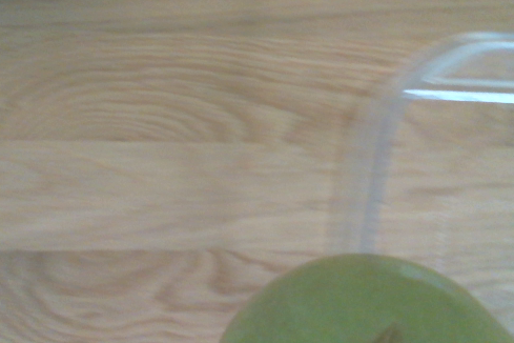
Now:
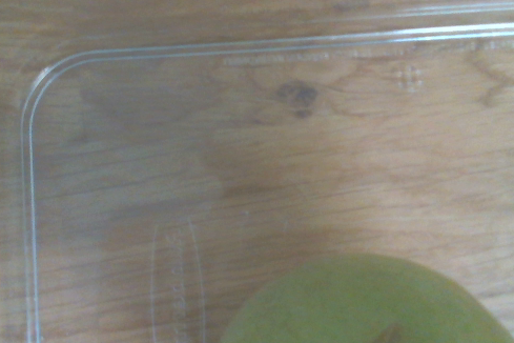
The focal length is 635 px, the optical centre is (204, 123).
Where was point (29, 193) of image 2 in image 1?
[368, 177]
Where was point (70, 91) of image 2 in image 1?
[400, 114]
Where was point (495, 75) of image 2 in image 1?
out of view
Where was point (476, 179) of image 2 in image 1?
out of view
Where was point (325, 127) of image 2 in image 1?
out of view
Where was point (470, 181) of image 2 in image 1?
out of view
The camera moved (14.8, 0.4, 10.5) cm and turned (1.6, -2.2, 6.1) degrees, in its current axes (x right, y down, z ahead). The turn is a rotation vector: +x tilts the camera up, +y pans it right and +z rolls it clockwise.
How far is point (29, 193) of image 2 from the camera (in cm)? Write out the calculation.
Same point in image 1: (368, 177)
Lens distortion: small
Without the rotation = (368, 177) rotated by (-1.6, 2.2, -6.1) degrees = (401, 176)
Disparity in x = 401 - 29 = 372 px
Pixels from centre = 401 - 204 = 197 px
Depth = (focal length × move right - pixels from centre × move ahead) / disparity = (635 × 14.8 - 197 × 10.5) / 372 = (9398 - 2068.5) / 372 = 7329.5 / 372 = 19.7 cm
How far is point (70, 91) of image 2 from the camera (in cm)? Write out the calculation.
Same point in image 1: (400, 114)
Lens distortion: small
Without the rotation = (400, 114) rotated by (-1.6, 2.2, -6.1) degrees = (426, 109)
Disparity in x = 426 - 70 = 356 px
Pixels from centre = 426 - 204 = 222 px
Depth = (focal length × move right - pixels from centre × move ahead) / disparity = (635 × 14.8 - 222 × 10.5) / 356 = (9398 - 2331) / 356 = 7067 / 356 = 19.9 cm
